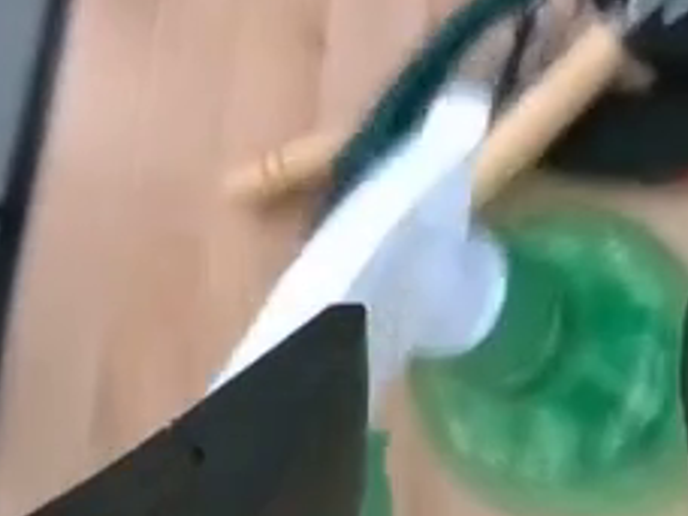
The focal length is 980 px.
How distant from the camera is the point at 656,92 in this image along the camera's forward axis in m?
0.293

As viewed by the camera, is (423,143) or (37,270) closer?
(423,143)

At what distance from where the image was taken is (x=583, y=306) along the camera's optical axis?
0.236 m

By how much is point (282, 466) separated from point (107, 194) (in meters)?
0.383

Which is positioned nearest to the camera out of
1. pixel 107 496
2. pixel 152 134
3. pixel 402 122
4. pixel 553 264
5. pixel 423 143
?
pixel 107 496

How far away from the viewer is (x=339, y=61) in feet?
1.290

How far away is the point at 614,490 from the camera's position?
0.900ft

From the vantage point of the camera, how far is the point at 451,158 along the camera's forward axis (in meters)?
0.188

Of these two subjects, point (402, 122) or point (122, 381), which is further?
point (122, 381)

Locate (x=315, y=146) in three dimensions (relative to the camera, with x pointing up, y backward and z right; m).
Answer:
(0.042, -0.365, -0.010)

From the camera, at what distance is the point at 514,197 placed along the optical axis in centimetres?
33.4

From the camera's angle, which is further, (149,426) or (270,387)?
(149,426)

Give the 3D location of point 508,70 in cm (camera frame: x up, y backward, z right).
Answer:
(6.3, -32.2, 5.6)

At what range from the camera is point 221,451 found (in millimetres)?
72

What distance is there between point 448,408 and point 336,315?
16.0cm

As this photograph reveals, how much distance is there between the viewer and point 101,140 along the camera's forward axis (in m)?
0.451

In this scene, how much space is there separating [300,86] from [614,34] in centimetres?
14.6

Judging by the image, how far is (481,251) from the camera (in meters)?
0.198

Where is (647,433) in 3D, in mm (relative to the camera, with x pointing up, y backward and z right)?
(-44, -245, 77)

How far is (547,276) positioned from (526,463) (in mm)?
53

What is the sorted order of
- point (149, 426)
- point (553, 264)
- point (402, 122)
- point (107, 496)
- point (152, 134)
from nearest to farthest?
1. point (107, 496)
2. point (553, 264)
3. point (402, 122)
4. point (149, 426)
5. point (152, 134)

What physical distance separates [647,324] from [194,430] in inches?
7.26

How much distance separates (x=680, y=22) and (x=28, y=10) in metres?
0.355
